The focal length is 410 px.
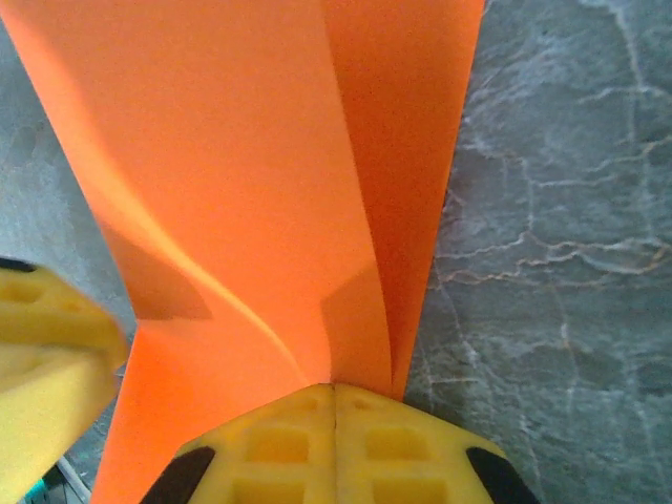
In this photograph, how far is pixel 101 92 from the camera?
0.111 metres

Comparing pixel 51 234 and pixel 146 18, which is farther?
pixel 51 234

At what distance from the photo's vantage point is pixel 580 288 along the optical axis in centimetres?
5.8

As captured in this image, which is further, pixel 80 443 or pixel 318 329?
pixel 80 443

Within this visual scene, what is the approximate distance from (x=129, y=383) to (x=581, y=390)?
13.9 centimetres

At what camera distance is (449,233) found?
2.68 inches

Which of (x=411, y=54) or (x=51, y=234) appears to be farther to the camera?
(x=51, y=234)

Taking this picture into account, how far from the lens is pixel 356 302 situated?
8.0 centimetres

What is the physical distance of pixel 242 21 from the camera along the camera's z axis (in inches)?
2.99

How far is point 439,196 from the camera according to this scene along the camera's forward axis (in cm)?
6.7

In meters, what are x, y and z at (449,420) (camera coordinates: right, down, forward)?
(0.020, 0.032, 0.076)

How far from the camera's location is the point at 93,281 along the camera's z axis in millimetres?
171

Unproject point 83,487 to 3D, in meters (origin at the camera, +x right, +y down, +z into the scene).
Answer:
(-0.159, 0.148, 0.252)

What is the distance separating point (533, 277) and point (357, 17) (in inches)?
1.92

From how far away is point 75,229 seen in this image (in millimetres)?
172

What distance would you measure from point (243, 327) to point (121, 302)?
0.262 feet

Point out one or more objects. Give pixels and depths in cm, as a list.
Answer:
- grey table [546,210]: 5.8 cm
